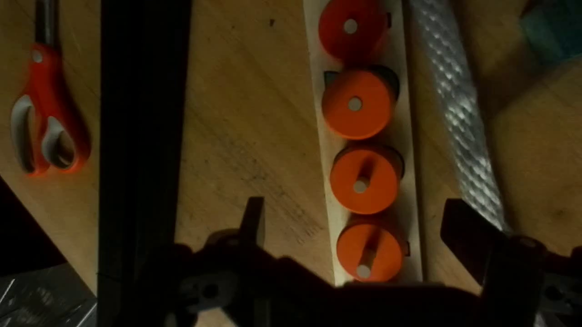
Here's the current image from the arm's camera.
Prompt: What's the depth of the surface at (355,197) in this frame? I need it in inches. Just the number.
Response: 7.1

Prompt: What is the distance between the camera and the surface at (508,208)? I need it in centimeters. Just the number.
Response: 18.6

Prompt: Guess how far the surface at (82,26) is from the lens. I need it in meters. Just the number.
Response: 0.262

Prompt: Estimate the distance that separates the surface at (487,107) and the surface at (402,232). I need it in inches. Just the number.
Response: 3.3

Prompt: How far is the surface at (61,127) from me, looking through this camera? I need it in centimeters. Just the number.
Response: 27.1

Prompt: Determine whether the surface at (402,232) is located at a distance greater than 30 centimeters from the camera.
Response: no

